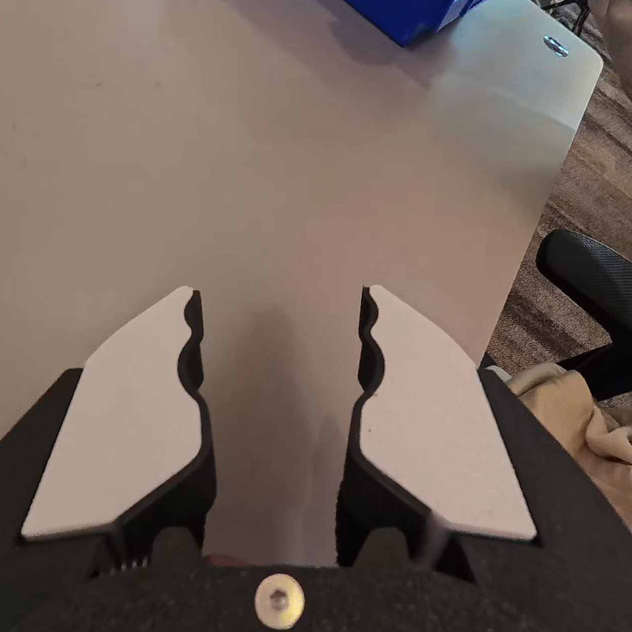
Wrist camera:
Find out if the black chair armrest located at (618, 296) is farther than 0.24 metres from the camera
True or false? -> true
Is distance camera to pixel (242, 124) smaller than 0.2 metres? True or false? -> false
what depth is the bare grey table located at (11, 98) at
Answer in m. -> 0.193
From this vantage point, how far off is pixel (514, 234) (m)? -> 0.307
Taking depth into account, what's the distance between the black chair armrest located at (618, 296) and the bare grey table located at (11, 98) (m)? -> 0.488
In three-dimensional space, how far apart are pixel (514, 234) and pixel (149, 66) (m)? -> 0.270
